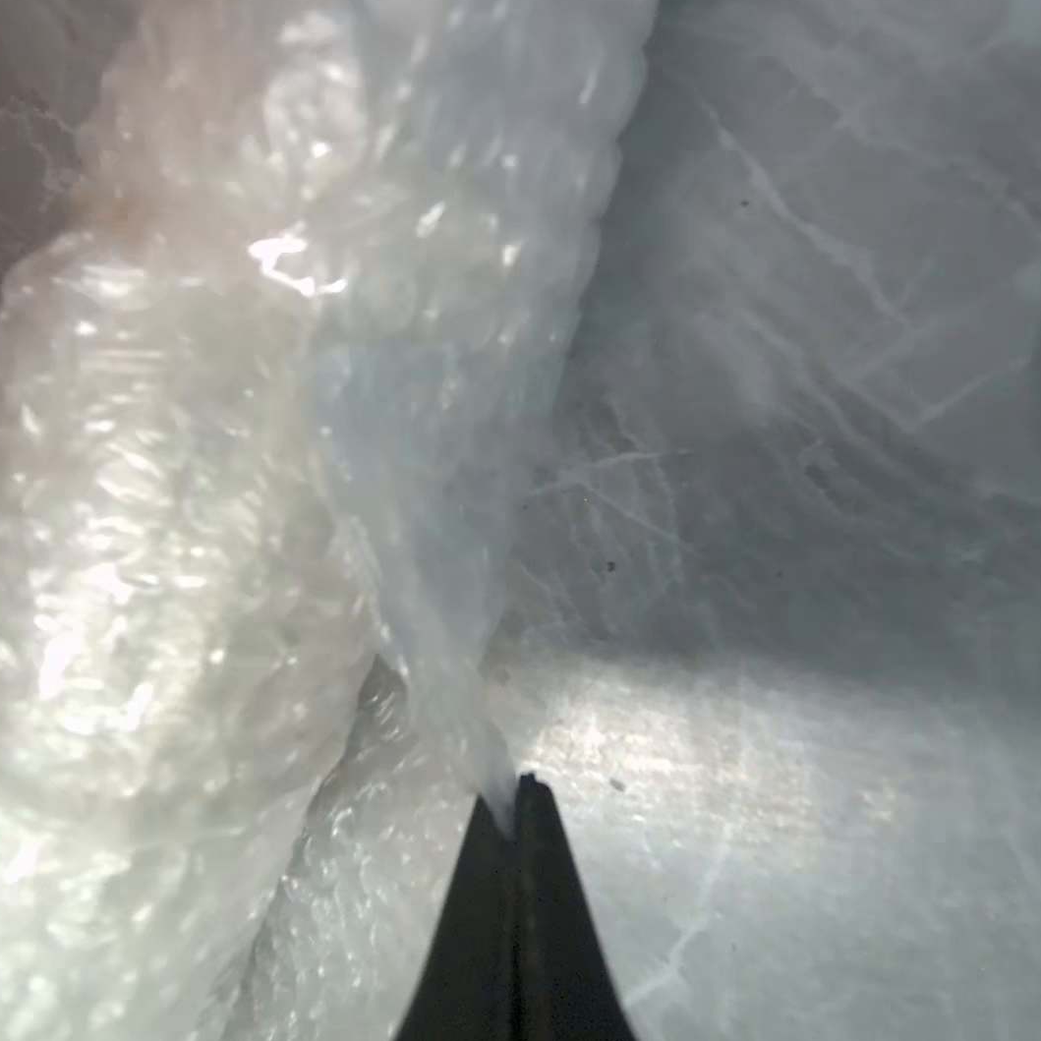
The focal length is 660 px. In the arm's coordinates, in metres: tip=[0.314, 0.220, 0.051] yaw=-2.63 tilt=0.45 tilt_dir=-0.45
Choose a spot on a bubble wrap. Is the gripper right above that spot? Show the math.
Bubble wrap: pixel (166, 721)
Where the gripper would land: (573, 695)
Gap right in the image ≈ -0.044 m
Gap up in the image ≈ 0.017 m, after correcting for the viewing angle (in raw pixels, the point is below the landing spot)
Image right, in the arm's axes = (cos(yaw), sin(yaw)) = (cos(-2.63), sin(-2.63)) = (-0.872, -0.490)
Image up, in the arm's axes = (-sin(yaw), cos(yaw)) = (0.490, -0.872)
Move = gap right × image right + gap up × image up = -0.044 × (-0.872, -0.490) + 0.017 × (0.490, -0.872) = (0.047, 0.007) m
New position = tip + move = (0.314, 0.220) + (0.047, 0.007) = (0.361, 0.227) m
Length of the move = √(0.047² + 0.007²) = 0.048 m
Lined up (within 0.02 m)? 0.048 ≥ 0.02, so no
